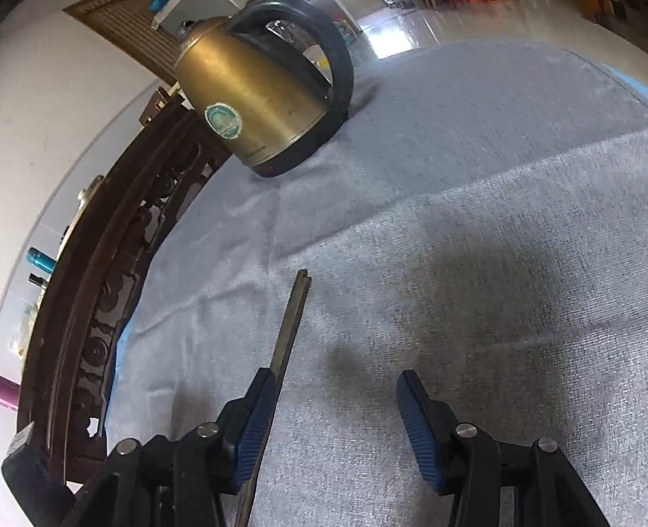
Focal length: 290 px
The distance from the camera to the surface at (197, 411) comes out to 212 millimetres.
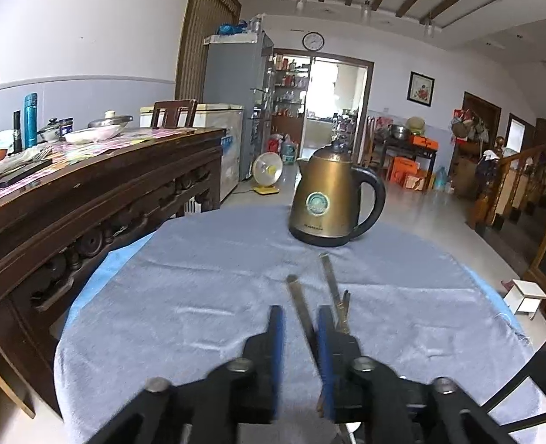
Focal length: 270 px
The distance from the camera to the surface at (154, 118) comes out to 1447 millimetres.
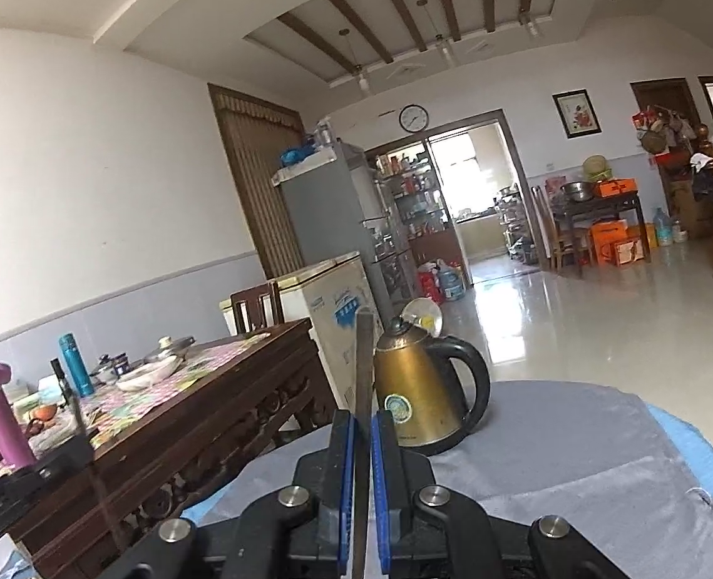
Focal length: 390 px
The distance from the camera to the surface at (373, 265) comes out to 3122 millimetres.
